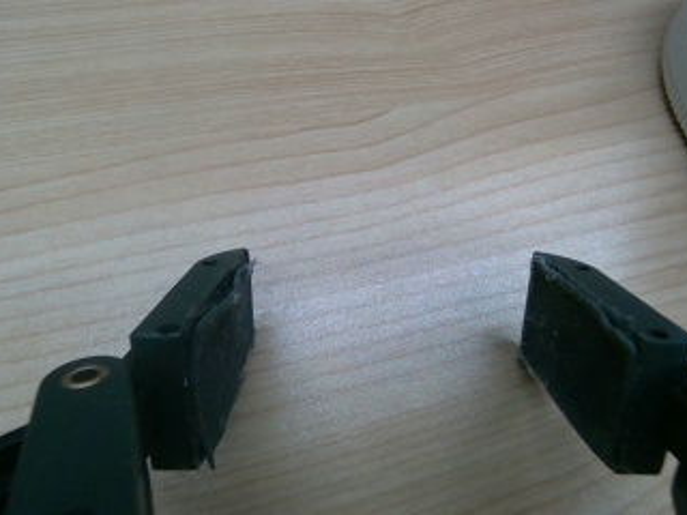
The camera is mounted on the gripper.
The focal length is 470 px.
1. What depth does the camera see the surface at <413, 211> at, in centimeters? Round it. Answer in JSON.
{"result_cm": 13}
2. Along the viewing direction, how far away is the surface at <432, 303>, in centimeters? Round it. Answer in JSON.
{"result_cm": 11}
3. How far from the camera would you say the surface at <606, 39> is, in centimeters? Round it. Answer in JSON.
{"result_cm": 17}
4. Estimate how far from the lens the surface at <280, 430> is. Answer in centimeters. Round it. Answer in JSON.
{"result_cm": 10}
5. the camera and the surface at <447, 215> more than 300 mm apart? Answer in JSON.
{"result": false}
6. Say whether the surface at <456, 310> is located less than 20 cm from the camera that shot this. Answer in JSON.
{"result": true}
